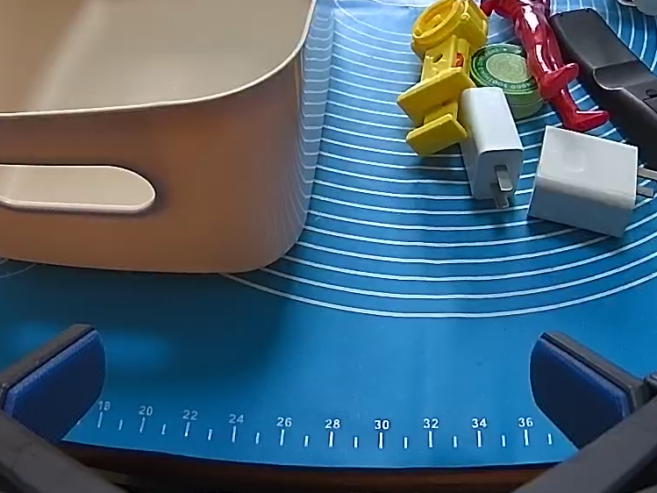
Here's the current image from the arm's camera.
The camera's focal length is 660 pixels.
### What horizontal direction, left or right, takes the black remote control to the small white charger in this picture? Return JSON.
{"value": "left"}

### In this photo, which way must the yellow plastic toy travel vertically to reach the larger white plug adapter: up or down? Return JSON.
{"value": "down"}

### For a robot that picked up the larger white plug adapter, which way would it carry it to reach the yellow plastic toy, left or right in the frame? Return JSON.
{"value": "left"}

### With the gripper camera view in mind, would the small white charger be wider than 0.07 m? Return JSON.
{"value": false}

### In this photo, would you say the larger white plug adapter is down or up from the round green tin near x=506, y=69? Return JSON.
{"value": "down"}

